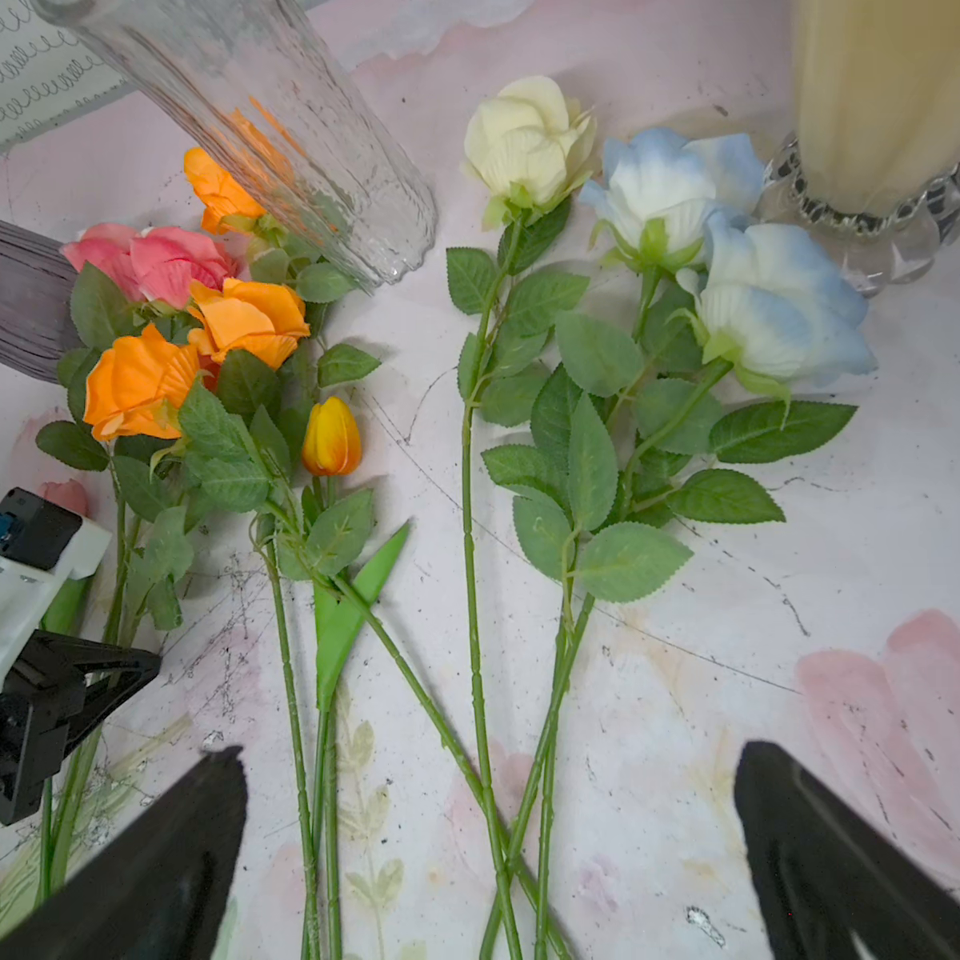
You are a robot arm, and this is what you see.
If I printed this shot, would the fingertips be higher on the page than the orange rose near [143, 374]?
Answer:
no
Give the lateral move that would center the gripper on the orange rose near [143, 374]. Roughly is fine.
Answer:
8 in left
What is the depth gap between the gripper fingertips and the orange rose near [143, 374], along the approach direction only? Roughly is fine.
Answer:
9 in
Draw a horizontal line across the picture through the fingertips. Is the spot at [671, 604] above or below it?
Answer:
above
